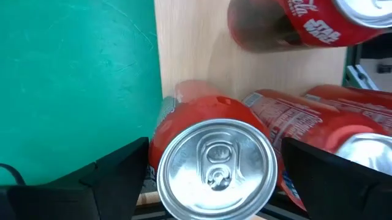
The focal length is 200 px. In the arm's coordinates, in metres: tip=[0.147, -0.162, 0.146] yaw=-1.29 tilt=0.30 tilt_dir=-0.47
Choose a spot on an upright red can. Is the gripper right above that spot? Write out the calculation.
Upright red can: at (213, 162)
Going straight down, the gripper lands at: (216, 146)
Gap right in the picture ≈ -0.008 m
Gap up in the picture ≈ 0.000 m
Picture right, in the arm's axes = (cos(yaw), sin(yaw)) = (cos(-1.29), sin(-1.29)) = (0.277, -0.961)
Picture up, in the arm's axes = (-sin(yaw), cos(yaw)) = (0.961, 0.277)
Move = gap right × picture right + gap up × picture up = -0.008 × (0.277, -0.961) + 0.000 × (0.961, 0.277) = (-0.002, 0.008) m
New position = tip + move = (0.147, -0.162) + (-0.002, 0.008) = (0.145, -0.154) m
Distance to move = √((-0.002)² + 0.008²) = 0.008 m
Lined up (within 0.02 m)? 0.008 < 0.02, so yes
